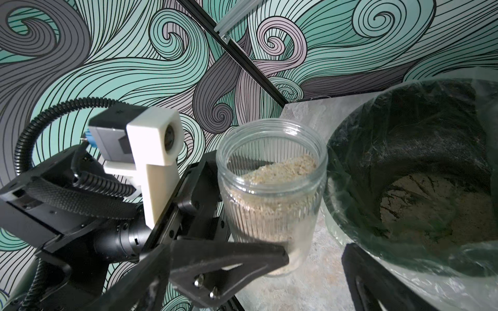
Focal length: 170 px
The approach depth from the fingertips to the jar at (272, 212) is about 0.020 m.
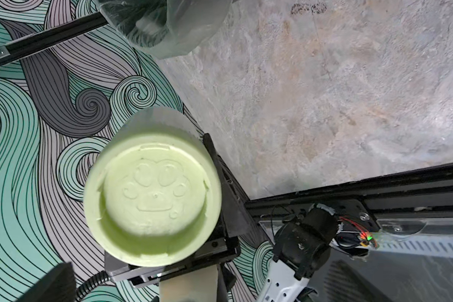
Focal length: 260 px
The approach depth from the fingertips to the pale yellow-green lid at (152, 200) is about 0.056 m.
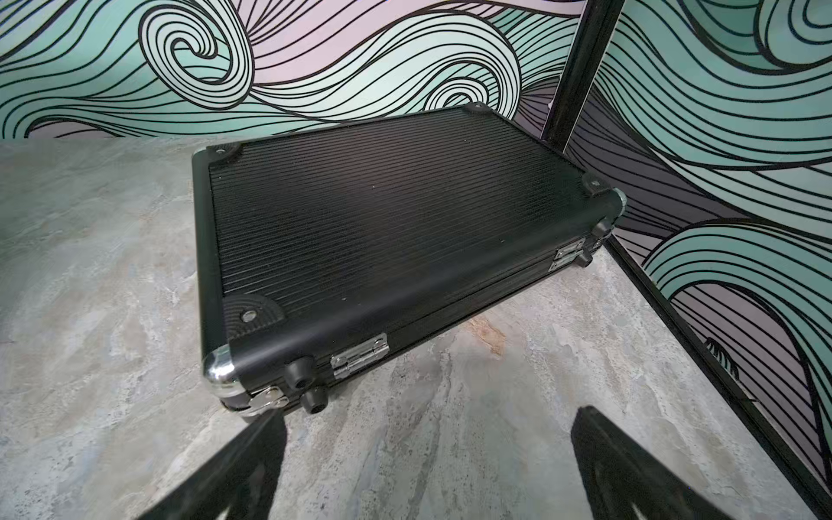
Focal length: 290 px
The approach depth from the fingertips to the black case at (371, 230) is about 0.116 m.
